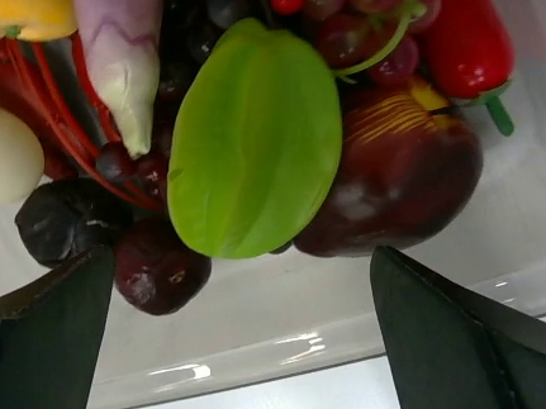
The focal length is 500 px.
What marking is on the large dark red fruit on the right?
It has a yellow patch with thin yellow streaks spreading from it near the top.
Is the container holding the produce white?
Yes, it is white.
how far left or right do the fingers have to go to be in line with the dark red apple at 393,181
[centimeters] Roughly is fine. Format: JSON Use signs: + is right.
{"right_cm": 5}
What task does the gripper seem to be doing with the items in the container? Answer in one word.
Picking
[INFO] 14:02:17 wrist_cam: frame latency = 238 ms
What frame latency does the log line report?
The log line reports a frame latency of 238 ms.
